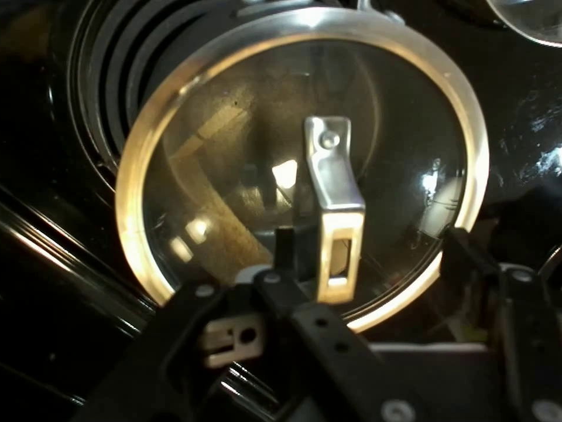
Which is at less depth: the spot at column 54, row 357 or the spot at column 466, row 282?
the spot at column 466, row 282
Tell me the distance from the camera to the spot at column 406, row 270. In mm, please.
243 millimetres
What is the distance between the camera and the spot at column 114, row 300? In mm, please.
361 millimetres
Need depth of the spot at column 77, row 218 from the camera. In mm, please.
320 millimetres
